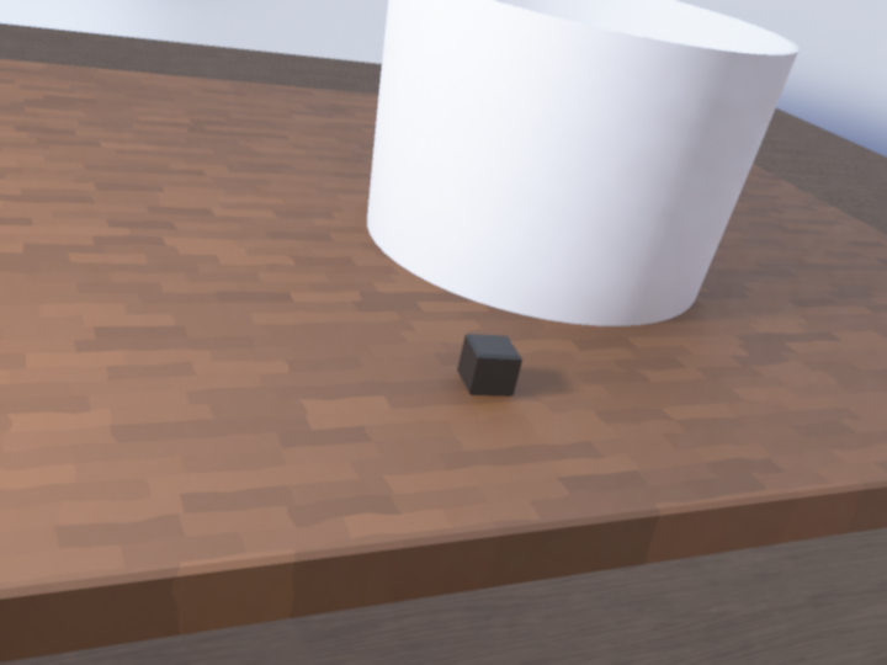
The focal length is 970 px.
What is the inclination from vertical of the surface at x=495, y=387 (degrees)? 0
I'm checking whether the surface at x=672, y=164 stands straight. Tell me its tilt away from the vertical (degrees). 4
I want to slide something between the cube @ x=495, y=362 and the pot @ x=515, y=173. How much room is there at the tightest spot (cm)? 7.5
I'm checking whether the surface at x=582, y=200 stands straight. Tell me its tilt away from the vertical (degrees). 4
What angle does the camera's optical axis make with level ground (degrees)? 26
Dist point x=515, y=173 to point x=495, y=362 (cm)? 11.6
